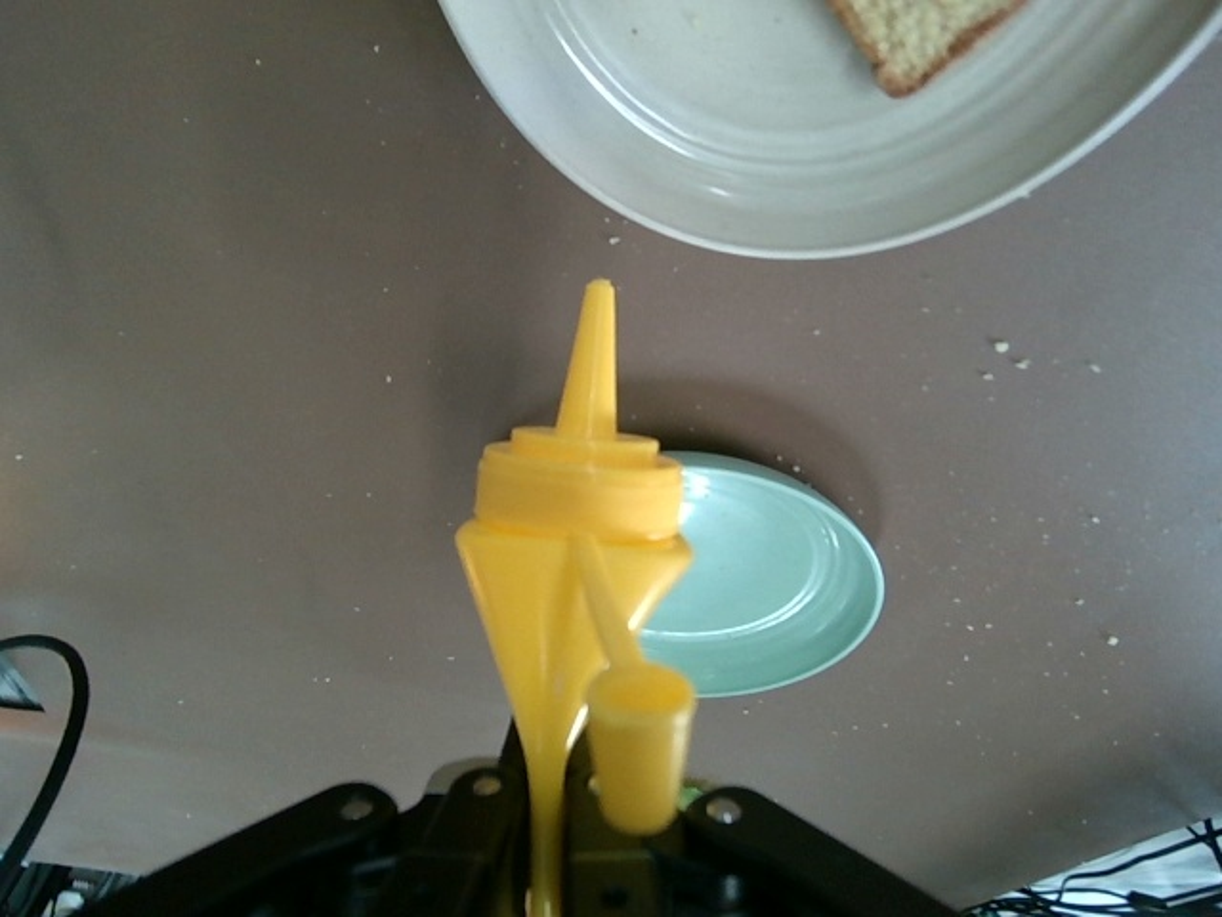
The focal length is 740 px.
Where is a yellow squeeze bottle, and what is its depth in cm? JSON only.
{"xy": [579, 497], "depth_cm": 14.1}
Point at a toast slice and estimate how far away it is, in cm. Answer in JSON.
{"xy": [909, 39], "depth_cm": 18.2}
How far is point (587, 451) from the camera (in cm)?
14.7
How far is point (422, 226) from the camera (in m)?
0.256
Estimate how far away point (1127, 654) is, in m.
0.406
